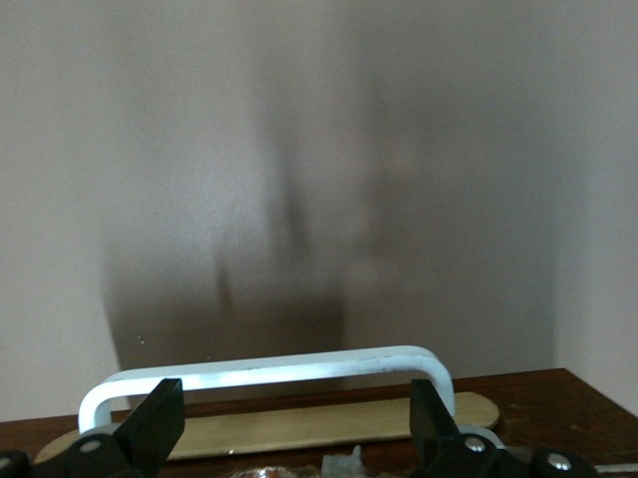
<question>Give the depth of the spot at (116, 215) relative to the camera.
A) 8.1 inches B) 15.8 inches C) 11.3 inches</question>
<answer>C)</answer>
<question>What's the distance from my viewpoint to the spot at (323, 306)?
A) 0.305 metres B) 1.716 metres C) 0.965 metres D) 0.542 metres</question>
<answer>A)</answer>
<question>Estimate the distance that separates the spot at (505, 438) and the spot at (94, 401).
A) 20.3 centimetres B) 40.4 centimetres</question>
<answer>A)</answer>
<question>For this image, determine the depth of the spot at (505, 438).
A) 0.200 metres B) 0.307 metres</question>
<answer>A)</answer>
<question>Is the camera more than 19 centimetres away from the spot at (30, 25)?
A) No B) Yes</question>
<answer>B)</answer>
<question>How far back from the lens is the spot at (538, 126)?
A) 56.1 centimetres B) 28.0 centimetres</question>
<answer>B)</answer>
